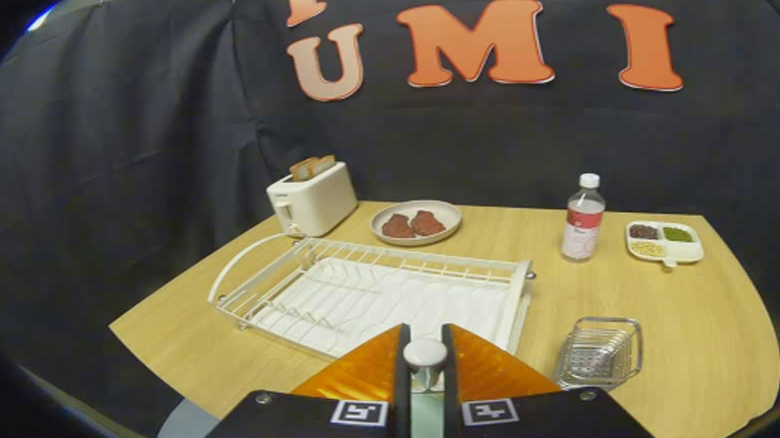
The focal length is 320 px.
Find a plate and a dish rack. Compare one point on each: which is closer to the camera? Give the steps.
Plate: at (445, 212), depth ~ 76.2 cm
Dish rack: at (338, 290), depth ~ 54.7 cm
Comparison: 54.7 < 76.2
Answer: dish rack
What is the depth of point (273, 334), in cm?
44.5
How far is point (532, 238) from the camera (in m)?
0.623
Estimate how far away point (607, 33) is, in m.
0.447
